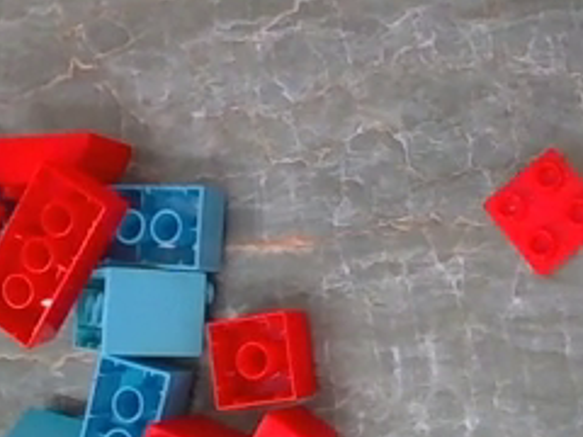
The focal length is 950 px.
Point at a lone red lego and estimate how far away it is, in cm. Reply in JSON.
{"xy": [547, 212], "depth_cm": 31.9}
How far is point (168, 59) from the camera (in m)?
0.397
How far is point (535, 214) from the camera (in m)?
0.320
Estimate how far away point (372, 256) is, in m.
0.356
